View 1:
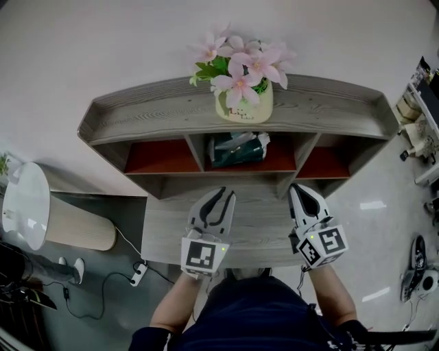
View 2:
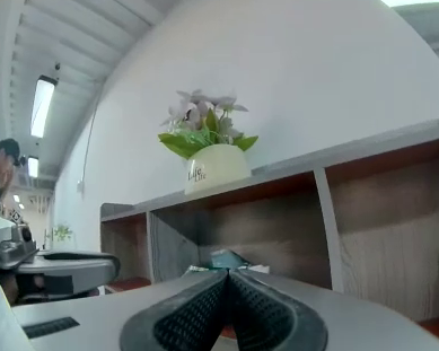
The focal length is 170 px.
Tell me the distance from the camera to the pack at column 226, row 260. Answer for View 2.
0.287 metres.
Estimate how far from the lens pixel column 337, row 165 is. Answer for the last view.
0.158 metres.
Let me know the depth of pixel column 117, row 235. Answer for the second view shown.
0.514 metres.
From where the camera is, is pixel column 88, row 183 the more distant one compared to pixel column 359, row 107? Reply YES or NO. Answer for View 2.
YES.
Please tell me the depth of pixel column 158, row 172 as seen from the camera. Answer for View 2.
0.560 metres.
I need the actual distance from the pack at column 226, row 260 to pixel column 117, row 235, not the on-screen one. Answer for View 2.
0.427 metres.
